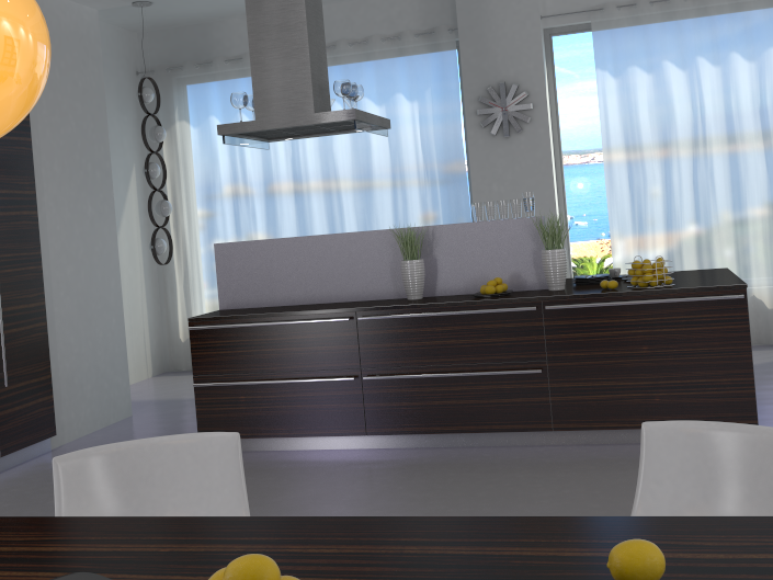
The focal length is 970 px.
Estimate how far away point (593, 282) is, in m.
6.09
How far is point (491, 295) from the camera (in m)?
5.81
